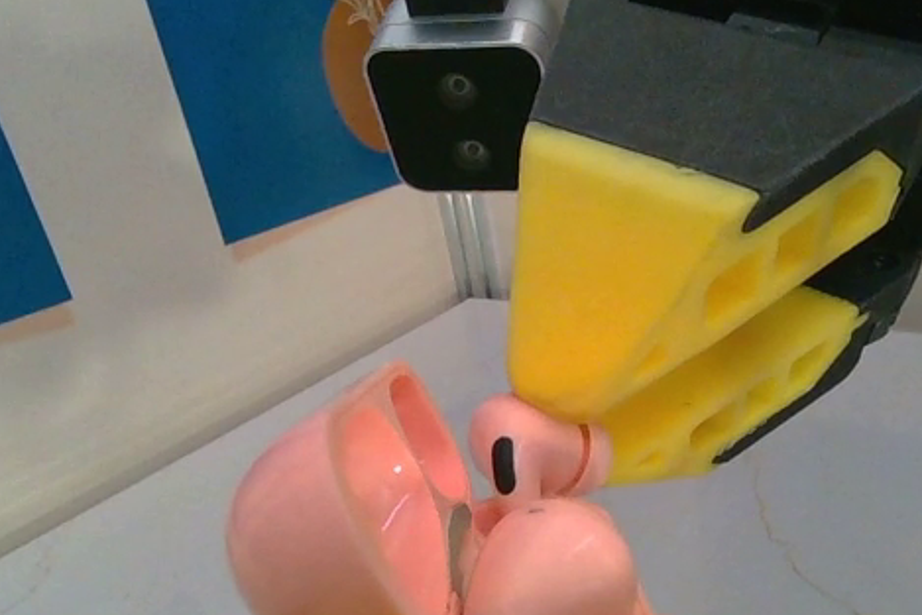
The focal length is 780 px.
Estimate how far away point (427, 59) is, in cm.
17.0
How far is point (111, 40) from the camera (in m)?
0.533
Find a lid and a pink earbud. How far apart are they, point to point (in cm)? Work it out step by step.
Lid: at (348, 519), depth ≈ 6.4 cm
Pink earbud: at (555, 584), depth ≈ 6.8 cm
Offset across the image ≈ 1.8 cm
Depth offset = 6.8 − 6.4 = 0.4 cm
Total distance = √(offset across the image² + depth offset²) = √(1.8² + 0.4²) = 1.8 cm
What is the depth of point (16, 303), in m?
0.500
